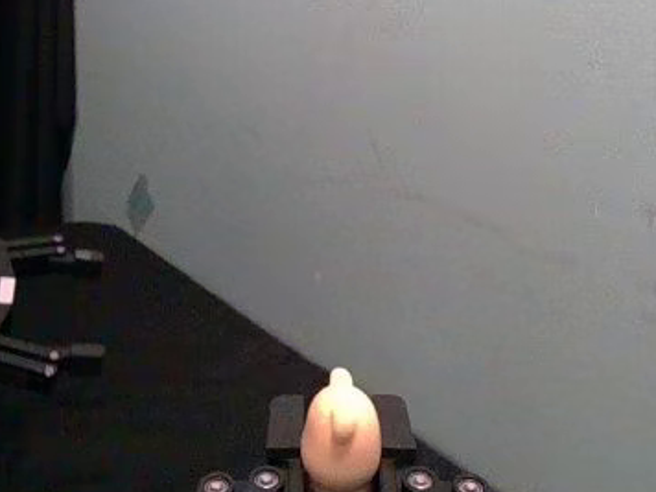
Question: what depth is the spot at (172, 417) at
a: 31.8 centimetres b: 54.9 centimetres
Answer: b

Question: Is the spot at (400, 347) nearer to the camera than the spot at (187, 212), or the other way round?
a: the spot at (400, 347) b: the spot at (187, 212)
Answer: a

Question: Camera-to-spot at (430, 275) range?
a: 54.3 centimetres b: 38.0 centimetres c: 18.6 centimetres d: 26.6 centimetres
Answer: a

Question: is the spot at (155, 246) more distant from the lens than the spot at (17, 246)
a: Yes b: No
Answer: a

